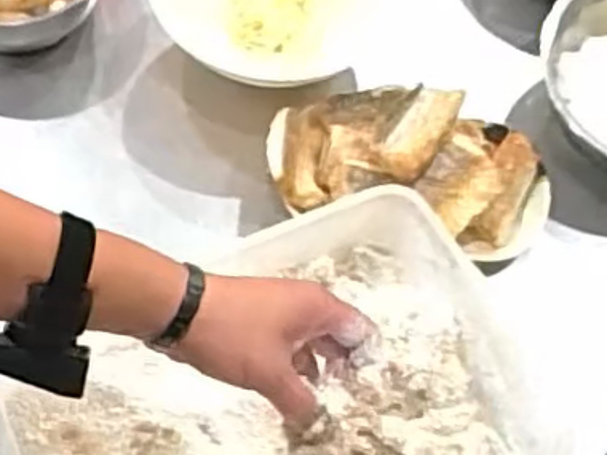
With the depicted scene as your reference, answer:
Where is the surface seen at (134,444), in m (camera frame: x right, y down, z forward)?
(-0.126, 0.163, 0.675)

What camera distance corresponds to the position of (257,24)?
2.912 ft

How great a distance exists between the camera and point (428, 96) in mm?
827

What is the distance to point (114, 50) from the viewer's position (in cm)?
88.7

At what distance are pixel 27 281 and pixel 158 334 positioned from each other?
8.7 centimetres

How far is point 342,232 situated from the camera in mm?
749

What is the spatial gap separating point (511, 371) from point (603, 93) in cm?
30.3

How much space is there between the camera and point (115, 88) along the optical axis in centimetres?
87.1

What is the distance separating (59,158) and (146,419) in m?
0.278

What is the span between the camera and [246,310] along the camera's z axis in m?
0.537

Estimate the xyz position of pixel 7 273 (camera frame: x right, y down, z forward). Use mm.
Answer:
(-158, 24, 475)

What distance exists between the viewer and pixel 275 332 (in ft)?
1.774

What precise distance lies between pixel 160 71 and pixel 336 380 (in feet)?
1.348

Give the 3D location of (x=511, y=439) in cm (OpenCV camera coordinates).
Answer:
(15.2, 16.0, 72.0)

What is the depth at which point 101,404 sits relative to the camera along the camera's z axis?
0.688 metres

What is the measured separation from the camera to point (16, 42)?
2.775 feet
